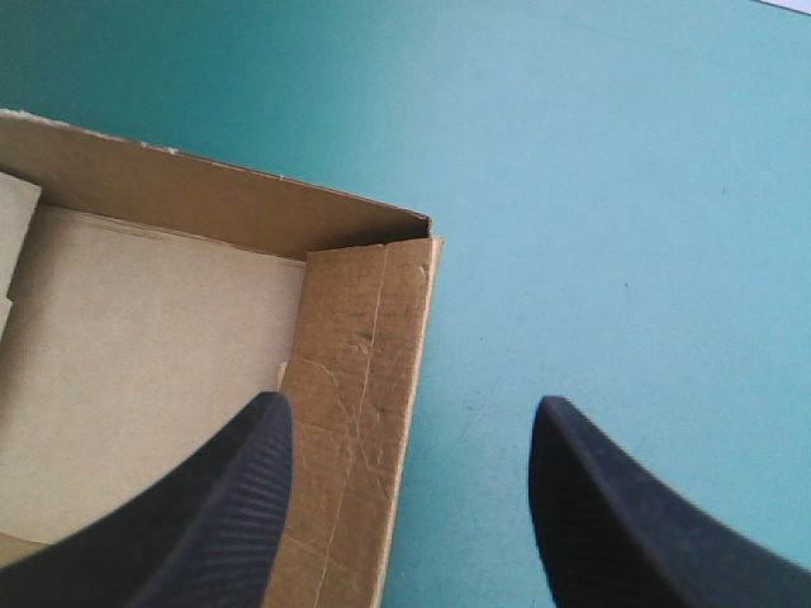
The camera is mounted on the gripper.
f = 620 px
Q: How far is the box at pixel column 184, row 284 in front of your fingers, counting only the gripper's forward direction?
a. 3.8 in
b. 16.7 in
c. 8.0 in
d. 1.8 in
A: c. 8.0 in
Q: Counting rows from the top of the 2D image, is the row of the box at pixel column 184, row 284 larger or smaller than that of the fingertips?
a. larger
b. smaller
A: b. smaller
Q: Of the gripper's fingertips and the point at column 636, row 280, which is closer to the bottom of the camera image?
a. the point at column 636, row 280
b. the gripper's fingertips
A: b. the gripper's fingertips
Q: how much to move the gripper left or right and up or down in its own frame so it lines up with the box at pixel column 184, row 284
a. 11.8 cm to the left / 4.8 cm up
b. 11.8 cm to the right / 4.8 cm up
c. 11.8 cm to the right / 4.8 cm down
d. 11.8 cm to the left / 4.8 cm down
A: d. 11.8 cm to the left / 4.8 cm down
